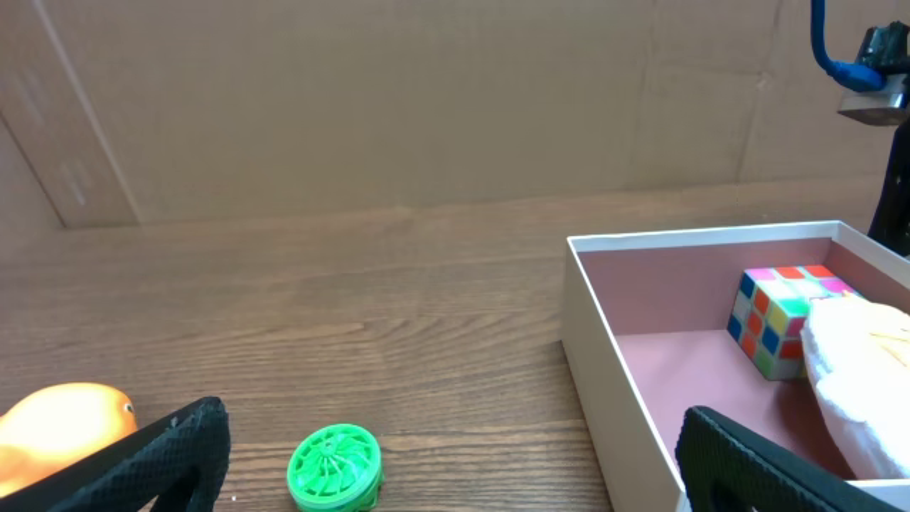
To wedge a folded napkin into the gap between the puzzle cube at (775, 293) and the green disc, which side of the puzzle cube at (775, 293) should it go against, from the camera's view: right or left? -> Left.
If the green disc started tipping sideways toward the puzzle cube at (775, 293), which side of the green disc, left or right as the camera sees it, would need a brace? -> Right.
